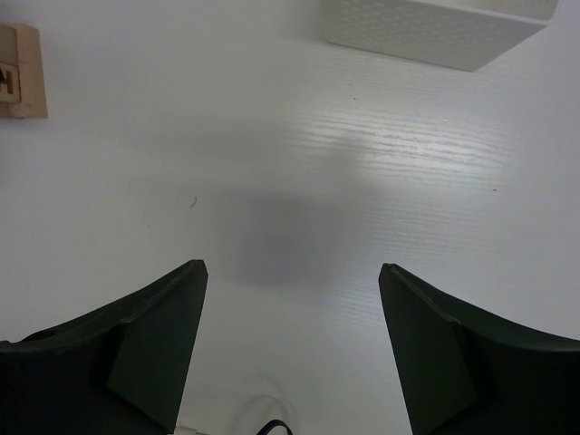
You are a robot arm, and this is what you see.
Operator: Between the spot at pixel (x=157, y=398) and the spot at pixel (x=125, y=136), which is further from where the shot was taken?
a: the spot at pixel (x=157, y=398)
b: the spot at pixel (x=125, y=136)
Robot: b
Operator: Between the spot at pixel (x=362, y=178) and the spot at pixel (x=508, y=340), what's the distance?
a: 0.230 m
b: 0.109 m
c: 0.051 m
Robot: a
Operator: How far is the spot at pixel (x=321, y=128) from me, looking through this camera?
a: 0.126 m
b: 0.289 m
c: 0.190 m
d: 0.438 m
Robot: b
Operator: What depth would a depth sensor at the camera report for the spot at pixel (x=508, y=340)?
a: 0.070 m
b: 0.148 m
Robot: a
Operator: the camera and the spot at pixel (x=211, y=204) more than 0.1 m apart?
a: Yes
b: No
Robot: a
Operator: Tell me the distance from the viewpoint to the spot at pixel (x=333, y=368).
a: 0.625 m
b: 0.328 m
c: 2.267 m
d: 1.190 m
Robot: b
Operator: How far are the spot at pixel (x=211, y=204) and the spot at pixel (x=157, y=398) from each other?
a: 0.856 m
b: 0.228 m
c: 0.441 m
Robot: b
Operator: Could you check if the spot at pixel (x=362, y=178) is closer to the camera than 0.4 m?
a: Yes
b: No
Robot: a
